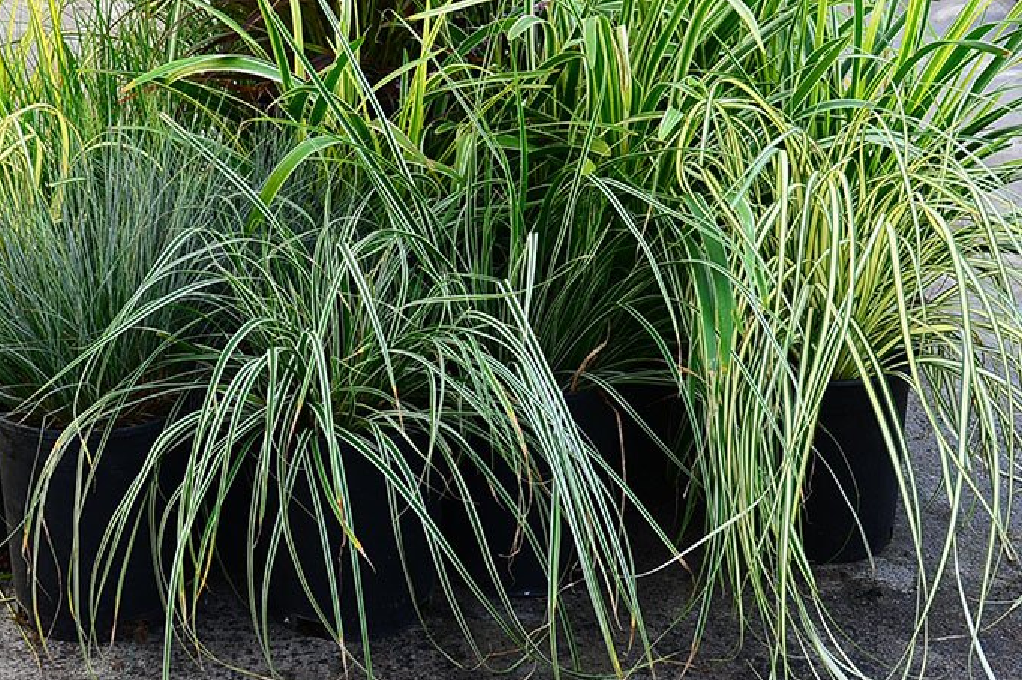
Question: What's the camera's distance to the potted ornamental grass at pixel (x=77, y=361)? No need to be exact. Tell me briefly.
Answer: About 1.7 m from the camera.

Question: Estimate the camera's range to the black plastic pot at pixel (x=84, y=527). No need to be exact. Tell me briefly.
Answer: Its depth is about 1.8 m.

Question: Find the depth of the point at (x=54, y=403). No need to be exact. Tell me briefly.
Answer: Maybe 1.8 m.

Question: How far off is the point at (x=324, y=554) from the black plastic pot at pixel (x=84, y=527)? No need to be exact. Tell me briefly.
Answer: 0.2 m or so.

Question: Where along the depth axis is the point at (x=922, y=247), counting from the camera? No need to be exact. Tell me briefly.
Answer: About 1.9 m from the camera.

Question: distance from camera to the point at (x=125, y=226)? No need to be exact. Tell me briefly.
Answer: 1.9 m or so.

